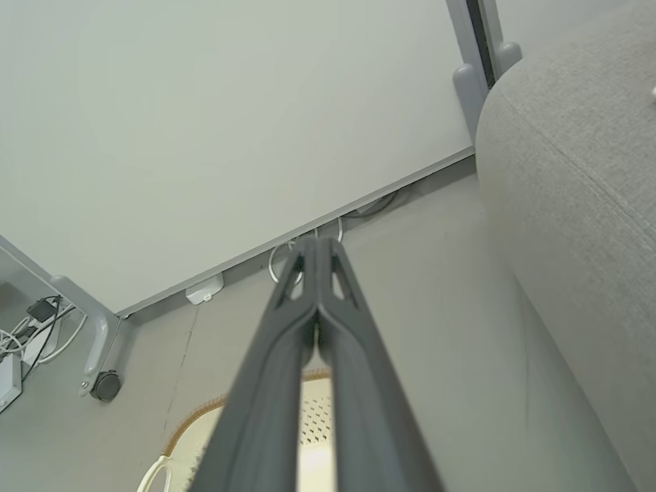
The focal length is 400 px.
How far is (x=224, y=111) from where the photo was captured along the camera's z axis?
0.672m

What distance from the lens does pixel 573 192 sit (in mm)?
273

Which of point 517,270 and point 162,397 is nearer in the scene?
point 517,270

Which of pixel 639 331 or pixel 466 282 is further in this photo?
pixel 466 282

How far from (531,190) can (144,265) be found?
0.805 metres

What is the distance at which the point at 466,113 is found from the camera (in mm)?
724

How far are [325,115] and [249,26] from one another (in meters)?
0.191

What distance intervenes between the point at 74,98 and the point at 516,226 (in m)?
0.696

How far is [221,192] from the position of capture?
774 millimetres

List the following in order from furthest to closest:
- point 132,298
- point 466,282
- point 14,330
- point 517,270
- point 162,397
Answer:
point 14,330, point 132,298, point 162,397, point 466,282, point 517,270

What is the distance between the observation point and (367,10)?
597mm

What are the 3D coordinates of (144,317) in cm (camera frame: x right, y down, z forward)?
(-49.1, 19.0, 103.6)

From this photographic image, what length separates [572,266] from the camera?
28.0 centimetres

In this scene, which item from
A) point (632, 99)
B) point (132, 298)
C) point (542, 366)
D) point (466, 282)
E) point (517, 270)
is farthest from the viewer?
point (132, 298)

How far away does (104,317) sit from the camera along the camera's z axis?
0.937 metres

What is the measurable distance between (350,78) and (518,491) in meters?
0.627

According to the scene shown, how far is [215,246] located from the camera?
85.8 cm

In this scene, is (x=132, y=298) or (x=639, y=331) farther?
(x=132, y=298)

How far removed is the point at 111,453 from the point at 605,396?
835mm

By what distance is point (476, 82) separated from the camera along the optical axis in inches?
27.01

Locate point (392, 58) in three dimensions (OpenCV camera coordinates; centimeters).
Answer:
(10.7, -31.7, 64.7)

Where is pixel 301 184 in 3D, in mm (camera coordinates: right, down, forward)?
(-55, -125, 782)

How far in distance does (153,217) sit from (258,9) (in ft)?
1.482
